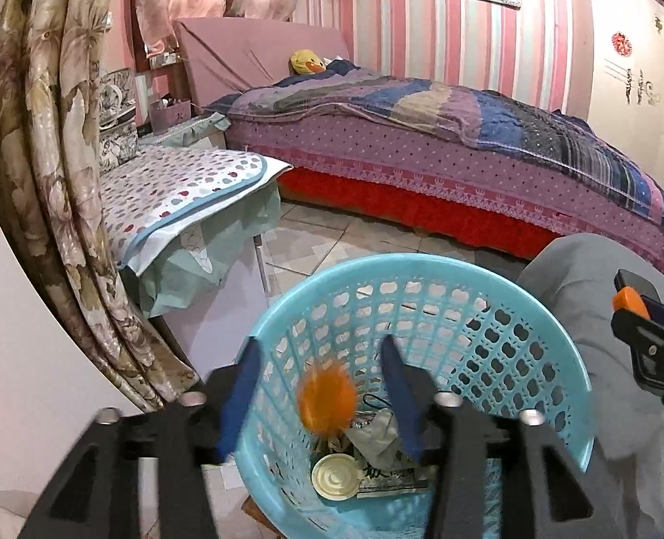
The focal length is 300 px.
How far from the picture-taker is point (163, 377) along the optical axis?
1.360 ft

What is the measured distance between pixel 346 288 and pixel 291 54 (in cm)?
207.0

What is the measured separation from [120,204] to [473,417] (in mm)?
578

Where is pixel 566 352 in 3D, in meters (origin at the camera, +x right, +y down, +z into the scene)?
(0.180, 0.062, 0.167)

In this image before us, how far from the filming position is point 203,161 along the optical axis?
0.564 meters

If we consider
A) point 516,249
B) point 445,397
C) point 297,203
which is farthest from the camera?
point 297,203

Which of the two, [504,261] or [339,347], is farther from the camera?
[504,261]

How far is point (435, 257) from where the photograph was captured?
0.829 ft

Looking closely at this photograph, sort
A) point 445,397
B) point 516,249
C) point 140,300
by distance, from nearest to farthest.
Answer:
point 445,397, point 140,300, point 516,249

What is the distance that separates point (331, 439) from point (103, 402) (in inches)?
11.89

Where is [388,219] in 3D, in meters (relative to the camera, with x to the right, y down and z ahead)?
(0.227, -0.199, 1.167)

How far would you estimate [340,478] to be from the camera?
0.275 metres

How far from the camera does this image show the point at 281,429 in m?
0.206

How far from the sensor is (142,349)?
0.360 meters

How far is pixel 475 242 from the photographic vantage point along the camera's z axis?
1.040m

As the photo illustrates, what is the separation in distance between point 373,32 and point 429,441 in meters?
3.149

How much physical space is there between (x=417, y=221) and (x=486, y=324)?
911 millimetres

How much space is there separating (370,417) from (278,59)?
1.989 metres

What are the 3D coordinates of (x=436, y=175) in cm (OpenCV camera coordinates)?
(36.2, -32.4, 94.5)

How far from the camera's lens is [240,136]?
1164 millimetres

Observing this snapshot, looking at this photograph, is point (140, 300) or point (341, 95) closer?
point (140, 300)

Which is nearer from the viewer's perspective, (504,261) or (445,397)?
(445,397)

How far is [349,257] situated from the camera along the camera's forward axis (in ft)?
3.487
